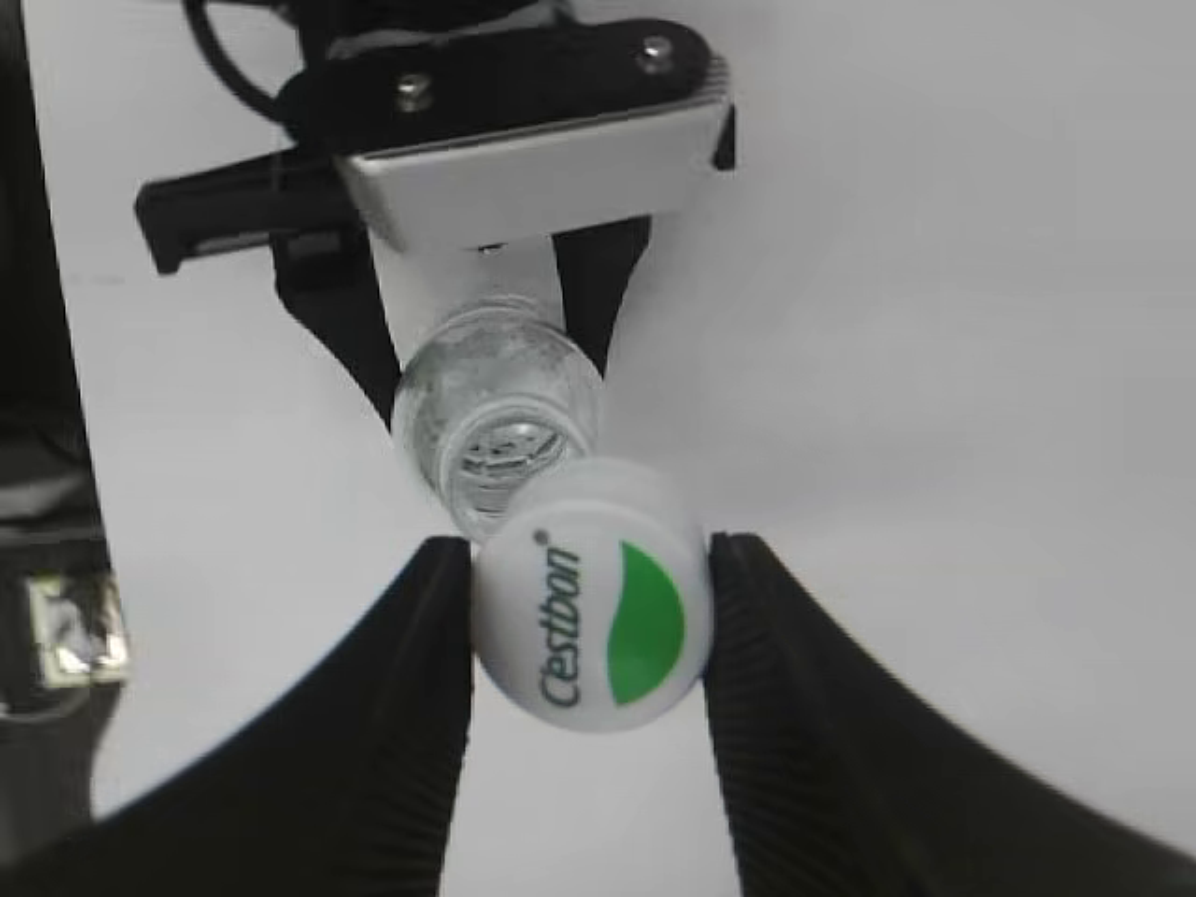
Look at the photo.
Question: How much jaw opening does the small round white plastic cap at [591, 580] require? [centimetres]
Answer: Looks like 2.9 centimetres.

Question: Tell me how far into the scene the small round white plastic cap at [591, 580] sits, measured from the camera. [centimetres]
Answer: Depth: 10.7 centimetres.

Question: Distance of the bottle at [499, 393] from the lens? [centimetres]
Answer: Estimated at 22.5 centimetres.

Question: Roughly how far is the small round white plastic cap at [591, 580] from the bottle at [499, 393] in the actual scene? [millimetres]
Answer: Around 123 millimetres.

